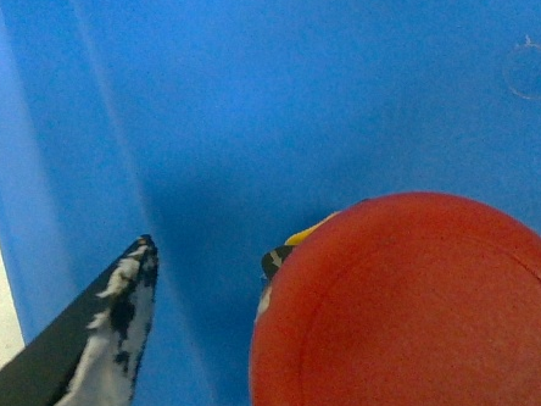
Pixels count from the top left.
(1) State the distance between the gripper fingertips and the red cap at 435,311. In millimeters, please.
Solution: approx 47 mm
